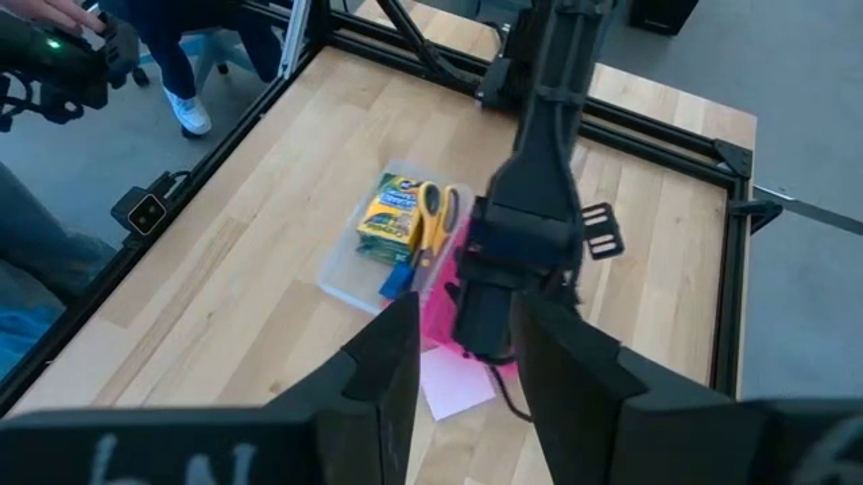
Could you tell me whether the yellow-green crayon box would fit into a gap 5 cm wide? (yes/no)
No.
